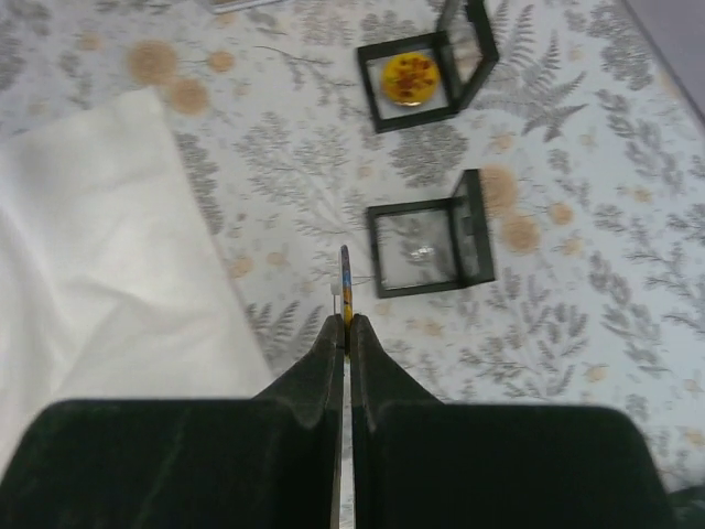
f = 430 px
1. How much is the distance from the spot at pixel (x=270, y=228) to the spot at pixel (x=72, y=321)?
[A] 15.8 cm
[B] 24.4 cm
A
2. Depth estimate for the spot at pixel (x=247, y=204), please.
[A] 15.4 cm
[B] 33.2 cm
B
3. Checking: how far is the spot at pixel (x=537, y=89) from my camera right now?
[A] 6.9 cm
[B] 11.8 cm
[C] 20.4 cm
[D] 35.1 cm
D
